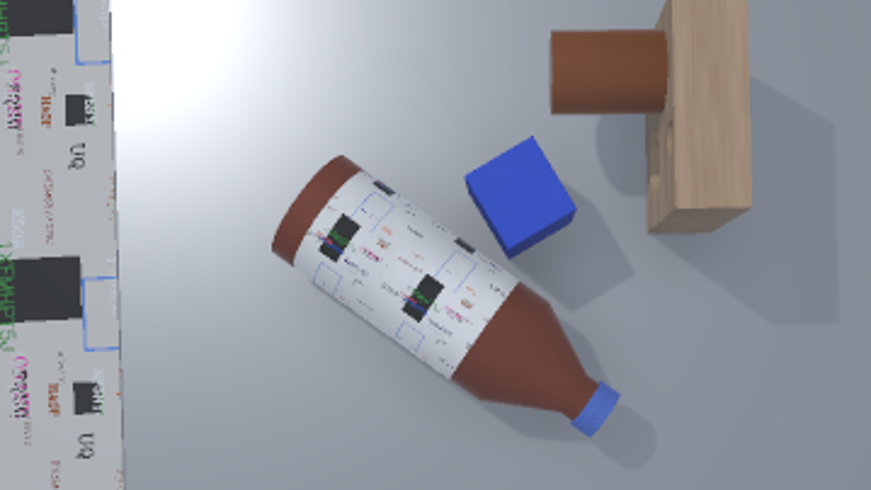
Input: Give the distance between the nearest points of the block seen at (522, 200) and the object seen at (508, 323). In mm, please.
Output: 8 mm.
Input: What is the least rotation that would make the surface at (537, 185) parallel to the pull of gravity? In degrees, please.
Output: 90 deg.
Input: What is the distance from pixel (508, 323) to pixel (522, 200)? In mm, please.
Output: 67 mm.
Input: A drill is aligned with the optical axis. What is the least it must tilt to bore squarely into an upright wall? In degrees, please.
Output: 83 deg.
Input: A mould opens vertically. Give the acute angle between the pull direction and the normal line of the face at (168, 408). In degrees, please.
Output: 0 deg.
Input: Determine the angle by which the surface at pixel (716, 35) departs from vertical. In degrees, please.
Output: 90 deg.
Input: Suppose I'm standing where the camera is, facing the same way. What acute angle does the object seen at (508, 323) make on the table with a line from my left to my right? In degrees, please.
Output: 36 deg.
